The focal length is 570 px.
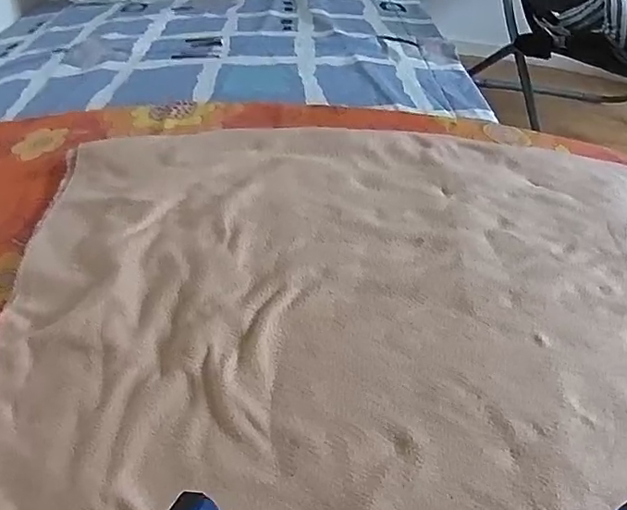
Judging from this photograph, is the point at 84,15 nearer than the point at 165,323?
No

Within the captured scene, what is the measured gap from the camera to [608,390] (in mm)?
343

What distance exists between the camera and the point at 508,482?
0.285m

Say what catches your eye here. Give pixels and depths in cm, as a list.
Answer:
- tan fleece blanket (370, 397): 33.1 cm

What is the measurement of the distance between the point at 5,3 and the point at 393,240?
1.241m

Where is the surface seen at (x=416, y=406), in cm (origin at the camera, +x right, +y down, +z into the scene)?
(6.1, 9.0, 32.7)

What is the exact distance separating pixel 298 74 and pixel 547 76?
131.1 cm

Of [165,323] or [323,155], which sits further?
[323,155]

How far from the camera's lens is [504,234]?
46.6 centimetres

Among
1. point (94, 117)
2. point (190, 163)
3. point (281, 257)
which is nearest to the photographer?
point (281, 257)

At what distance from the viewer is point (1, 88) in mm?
816

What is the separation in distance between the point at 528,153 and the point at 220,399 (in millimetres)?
438

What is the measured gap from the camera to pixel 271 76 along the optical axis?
2.647 ft

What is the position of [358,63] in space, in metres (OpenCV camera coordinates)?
(0.061, -0.301, 0.857)

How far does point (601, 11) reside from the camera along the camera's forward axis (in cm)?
93.4

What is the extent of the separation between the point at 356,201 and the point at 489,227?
116 mm

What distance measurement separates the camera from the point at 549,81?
5.709 ft

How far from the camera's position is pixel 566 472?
11.42 inches
